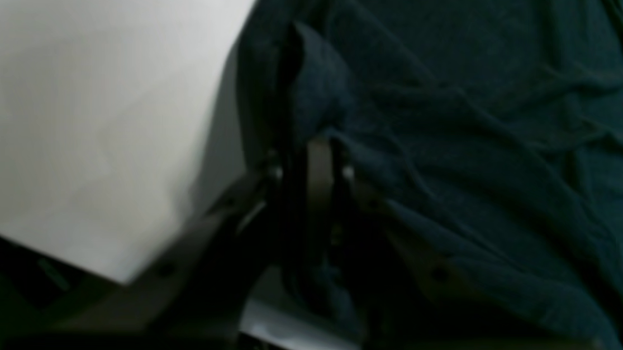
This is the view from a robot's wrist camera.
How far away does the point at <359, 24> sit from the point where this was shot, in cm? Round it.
Close to 15 centimeters.
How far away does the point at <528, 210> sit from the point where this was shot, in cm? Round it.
Close to 19 centimeters.
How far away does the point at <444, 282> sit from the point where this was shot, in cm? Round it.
Close to 6 centimeters.
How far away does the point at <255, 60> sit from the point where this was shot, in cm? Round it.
Close to 12 centimeters.
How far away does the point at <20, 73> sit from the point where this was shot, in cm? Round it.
Close to 10 centimeters.
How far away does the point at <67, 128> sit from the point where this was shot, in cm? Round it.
Close to 11 centimeters.
